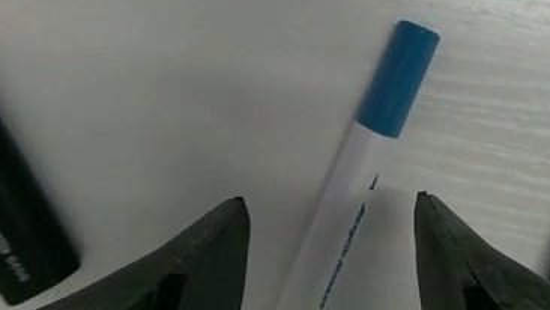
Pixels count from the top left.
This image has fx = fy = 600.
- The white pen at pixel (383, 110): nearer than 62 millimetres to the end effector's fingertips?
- yes
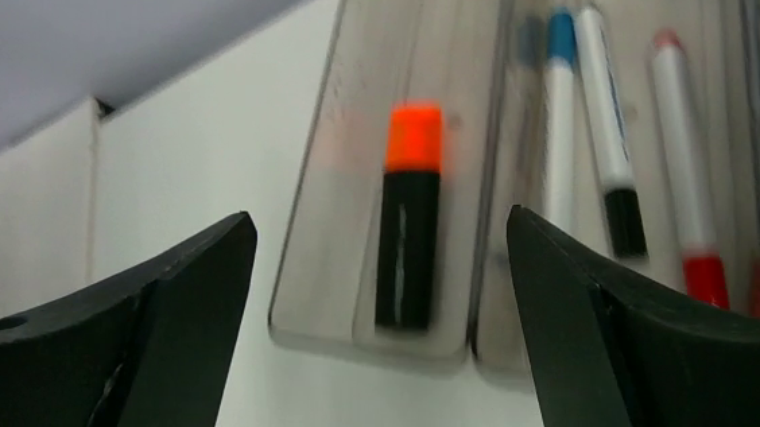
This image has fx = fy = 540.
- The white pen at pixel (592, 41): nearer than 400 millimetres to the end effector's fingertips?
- yes
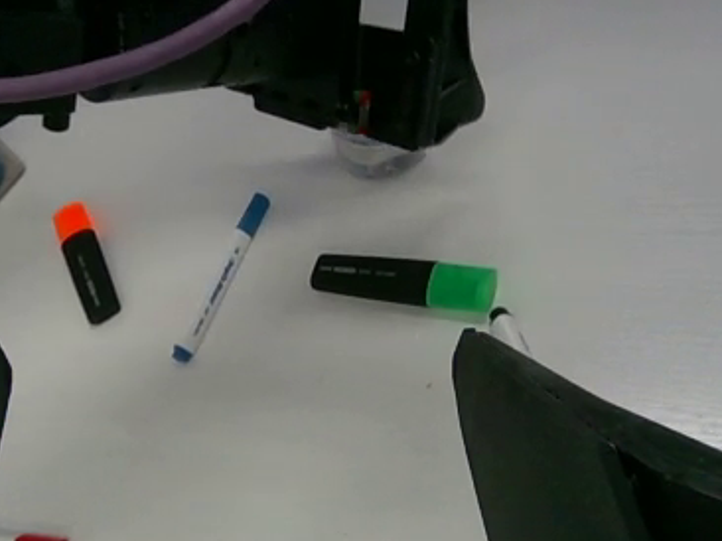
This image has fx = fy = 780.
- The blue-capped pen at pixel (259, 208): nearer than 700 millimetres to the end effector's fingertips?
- yes
